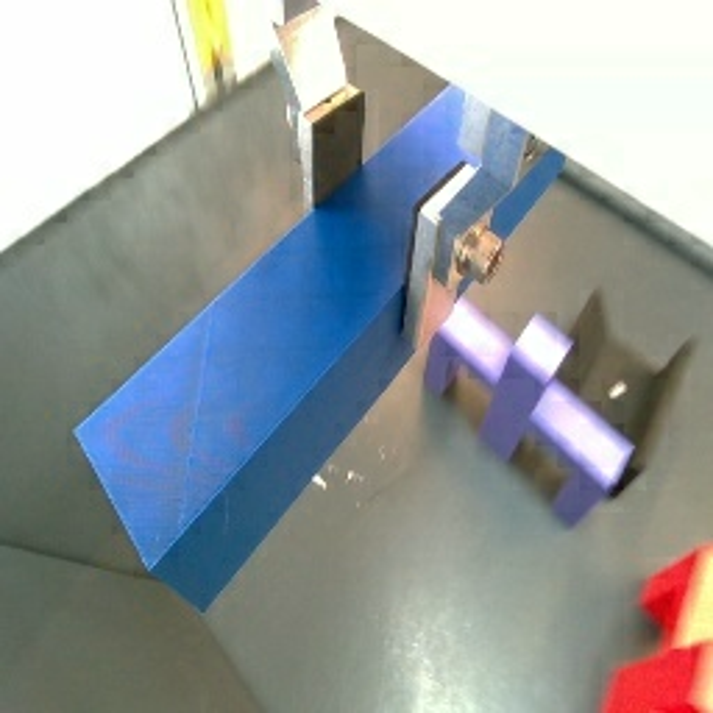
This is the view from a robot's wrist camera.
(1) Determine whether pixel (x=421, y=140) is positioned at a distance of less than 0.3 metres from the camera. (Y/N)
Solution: Y
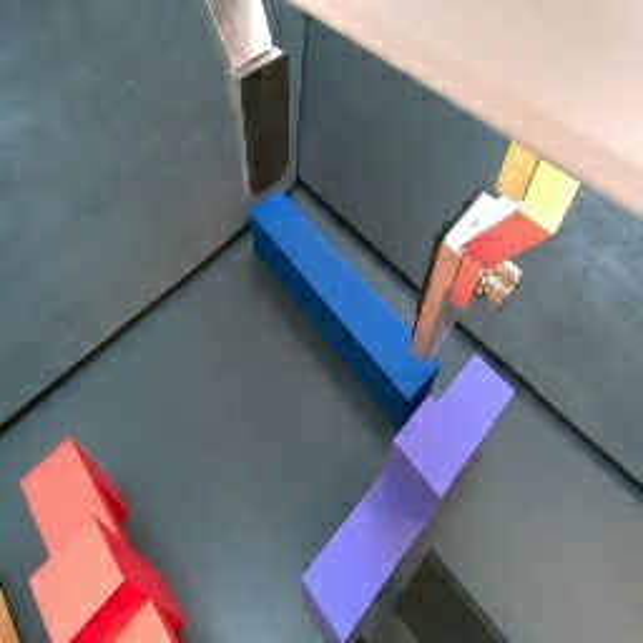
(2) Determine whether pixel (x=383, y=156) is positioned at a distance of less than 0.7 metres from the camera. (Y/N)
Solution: Y
